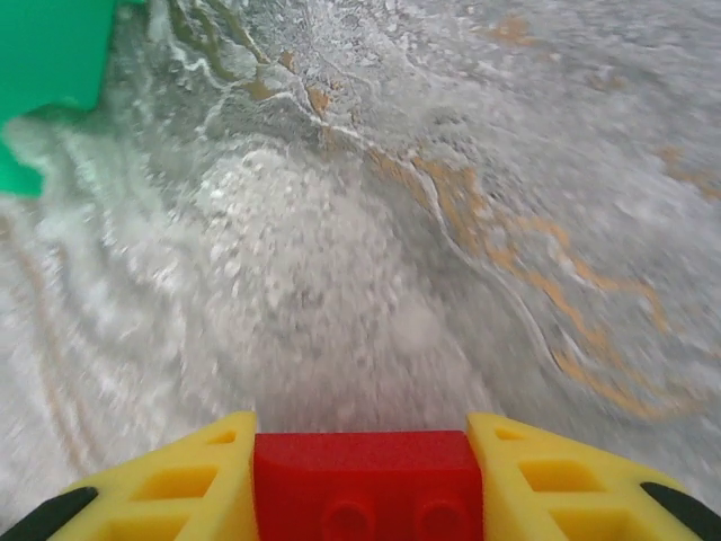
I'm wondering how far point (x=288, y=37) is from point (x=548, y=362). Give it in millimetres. The distance is about 101 mm.
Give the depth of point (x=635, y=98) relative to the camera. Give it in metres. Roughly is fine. It's 0.10 m away.
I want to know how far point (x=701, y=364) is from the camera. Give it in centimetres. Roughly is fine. 10 cm, roughly.
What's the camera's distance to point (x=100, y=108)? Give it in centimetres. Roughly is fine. I'd estimate 11 cm.
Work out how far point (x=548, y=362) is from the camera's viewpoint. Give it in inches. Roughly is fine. 4 in from the camera.
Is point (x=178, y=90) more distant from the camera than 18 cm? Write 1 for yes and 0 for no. 0
